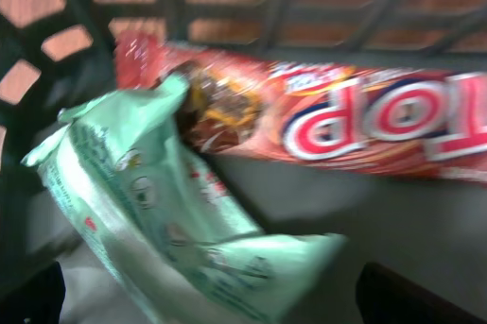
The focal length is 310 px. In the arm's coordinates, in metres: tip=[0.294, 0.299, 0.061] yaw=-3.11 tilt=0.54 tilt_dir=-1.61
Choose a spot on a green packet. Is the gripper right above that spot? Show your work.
Green packet: pixel (214, 277)
Going straight down, the gripper lands at: (206, 273)
Error right in the picture ≈ 0.003 m
Error up in the picture ≈ -0.002 m
Picture right, in the arm's axes = (cos(yaw), sin(yaw)) = (cos(-3.11), sin(-3.11)) = (-1.000, -0.032)
Picture up, in the arm's axes = (-sin(yaw), cos(yaw)) = (0.032, -1.000)
Move = error right × picture right + error up × picture up = 0.003 × (-1.000, -0.032) + (-0.002) × (0.032, -1.000) = (-0.003, 0.002) m
New position = tip + move = (0.294, 0.299) + (-0.003, 0.002) = (0.291, 0.301) m
Distance to move = √((-0.003)² + 0.002²) = 0.004 m
Lined up (within 0.02 m)? 0.004 < 0.02, so yes
